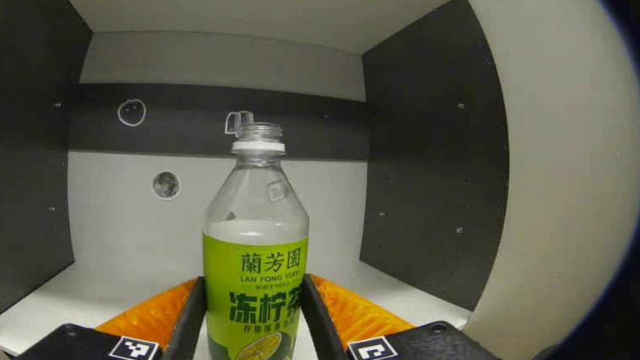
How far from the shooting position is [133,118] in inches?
11.28

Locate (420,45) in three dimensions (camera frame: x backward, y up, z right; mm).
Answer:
(-302, 197, 148)

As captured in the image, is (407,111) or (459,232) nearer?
(459,232)

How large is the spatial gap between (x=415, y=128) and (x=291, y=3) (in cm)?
24.5

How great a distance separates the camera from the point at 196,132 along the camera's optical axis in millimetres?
325

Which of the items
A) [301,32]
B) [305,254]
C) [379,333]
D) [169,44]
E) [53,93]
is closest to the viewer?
[379,333]

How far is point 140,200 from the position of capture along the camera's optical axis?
0.30 meters

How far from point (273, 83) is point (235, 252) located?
1.054 feet

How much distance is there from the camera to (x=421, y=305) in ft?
0.94

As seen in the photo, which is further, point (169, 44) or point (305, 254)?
point (169, 44)

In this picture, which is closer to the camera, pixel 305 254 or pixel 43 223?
pixel 305 254

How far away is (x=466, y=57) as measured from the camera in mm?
239

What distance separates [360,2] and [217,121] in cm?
26.8

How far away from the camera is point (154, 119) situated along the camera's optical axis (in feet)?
0.98

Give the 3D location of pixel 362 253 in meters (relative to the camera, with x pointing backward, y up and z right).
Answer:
(-0.458, -0.148, 0.081)

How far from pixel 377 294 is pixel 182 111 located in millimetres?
393

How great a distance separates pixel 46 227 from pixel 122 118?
203 mm

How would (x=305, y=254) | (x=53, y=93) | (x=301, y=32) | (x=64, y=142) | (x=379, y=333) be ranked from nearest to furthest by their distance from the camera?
(x=379, y=333), (x=305, y=254), (x=53, y=93), (x=64, y=142), (x=301, y=32)

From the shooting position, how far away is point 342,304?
114 mm

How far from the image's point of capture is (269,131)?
0.13 metres

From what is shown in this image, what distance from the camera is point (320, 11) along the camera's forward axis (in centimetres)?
28.8

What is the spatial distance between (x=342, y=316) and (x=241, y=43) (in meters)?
0.40

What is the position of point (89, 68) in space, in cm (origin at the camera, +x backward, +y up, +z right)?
(-24.6, 18.6, -32.7)
